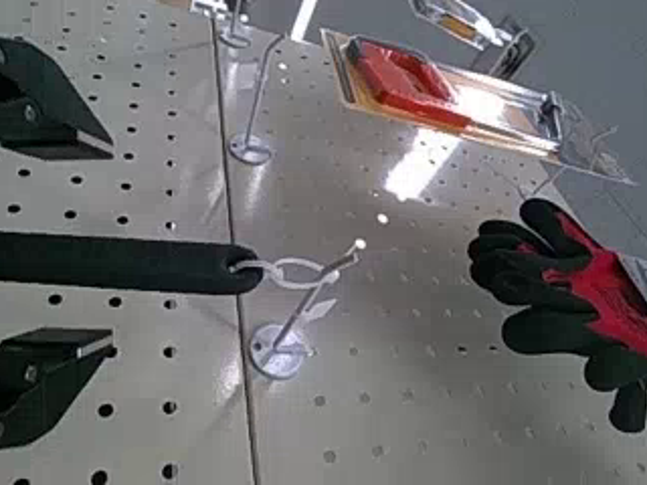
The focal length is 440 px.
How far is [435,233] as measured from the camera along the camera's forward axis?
0.39 m

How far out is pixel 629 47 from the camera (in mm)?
1458

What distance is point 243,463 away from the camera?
0.21m

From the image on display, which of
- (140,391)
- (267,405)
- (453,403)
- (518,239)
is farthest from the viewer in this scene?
(453,403)

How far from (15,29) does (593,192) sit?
1.62 meters

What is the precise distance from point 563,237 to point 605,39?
1.64 m

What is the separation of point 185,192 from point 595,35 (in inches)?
70.41

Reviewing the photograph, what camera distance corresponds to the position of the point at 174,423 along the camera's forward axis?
0.672ft

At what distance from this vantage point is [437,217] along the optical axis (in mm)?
402

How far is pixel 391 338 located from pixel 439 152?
10.28 inches

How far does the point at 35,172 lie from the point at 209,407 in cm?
17.8

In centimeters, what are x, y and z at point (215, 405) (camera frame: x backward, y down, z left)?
(-21.8, 8.3, 5.5)

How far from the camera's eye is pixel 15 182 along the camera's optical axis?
247 millimetres

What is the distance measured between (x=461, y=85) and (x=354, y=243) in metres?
0.18

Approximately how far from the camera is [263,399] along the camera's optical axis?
0.23m

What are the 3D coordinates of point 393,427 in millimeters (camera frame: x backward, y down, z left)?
(-253, 107, -40)

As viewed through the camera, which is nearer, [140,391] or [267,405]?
[140,391]

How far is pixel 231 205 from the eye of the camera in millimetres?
308

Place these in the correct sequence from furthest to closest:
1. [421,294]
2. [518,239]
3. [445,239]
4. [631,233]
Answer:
[631,233] > [445,239] > [421,294] > [518,239]

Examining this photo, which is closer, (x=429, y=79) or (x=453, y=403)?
(x=453, y=403)

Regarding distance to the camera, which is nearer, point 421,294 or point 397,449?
point 397,449

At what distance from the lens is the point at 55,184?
0.26 m

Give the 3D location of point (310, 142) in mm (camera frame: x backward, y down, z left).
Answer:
(-394, -90, 13)
